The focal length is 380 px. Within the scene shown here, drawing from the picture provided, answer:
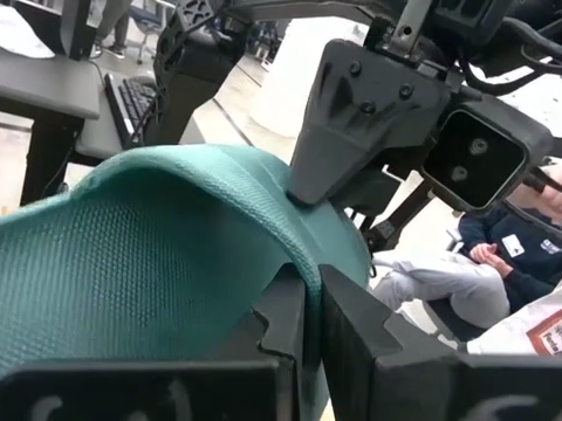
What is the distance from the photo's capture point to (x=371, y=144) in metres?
0.16

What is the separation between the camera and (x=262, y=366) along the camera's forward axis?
3.4 centimetres

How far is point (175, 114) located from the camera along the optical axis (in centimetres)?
46.6

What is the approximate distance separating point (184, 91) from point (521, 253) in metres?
1.88

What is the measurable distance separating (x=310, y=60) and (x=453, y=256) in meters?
3.14

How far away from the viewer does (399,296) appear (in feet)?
5.45

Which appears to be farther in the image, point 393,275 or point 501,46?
point 393,275

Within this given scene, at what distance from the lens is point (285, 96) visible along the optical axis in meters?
4.44

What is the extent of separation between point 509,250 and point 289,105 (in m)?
3.17

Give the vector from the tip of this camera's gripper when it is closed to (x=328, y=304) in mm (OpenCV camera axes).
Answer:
(3, 0, -27)

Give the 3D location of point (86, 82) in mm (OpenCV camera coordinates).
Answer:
(-452, -297, 864)

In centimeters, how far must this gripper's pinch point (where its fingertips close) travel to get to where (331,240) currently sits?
3.4

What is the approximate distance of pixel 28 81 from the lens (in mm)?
742

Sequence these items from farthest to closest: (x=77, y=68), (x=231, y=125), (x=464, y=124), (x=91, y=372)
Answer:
1. (x=231, y=125)
2. (x=77, y=68)
3. (x=464, y=124)
4. (x=91, y=372)

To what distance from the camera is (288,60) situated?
4.27 m

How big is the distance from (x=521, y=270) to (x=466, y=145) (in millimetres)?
1913

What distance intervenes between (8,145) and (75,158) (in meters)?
1.77

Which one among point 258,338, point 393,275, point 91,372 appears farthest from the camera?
point 393,275

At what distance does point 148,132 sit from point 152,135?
11 mm

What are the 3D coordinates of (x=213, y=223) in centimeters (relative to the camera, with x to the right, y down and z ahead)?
(-2.3, 0.5, 12.7)

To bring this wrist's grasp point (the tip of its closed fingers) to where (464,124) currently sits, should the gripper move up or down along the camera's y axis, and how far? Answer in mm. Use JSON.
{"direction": "up", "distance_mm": 65}

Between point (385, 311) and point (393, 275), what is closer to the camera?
point (385, 311)

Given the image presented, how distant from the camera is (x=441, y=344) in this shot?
0.208 ft

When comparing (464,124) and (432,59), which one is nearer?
(432,59)

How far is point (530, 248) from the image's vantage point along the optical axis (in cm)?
177.9

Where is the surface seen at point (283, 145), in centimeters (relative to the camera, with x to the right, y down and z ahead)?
(2.9, -74.7, 437.3)

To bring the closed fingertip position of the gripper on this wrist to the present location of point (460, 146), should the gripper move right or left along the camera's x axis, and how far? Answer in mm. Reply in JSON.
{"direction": "right", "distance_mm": 88}
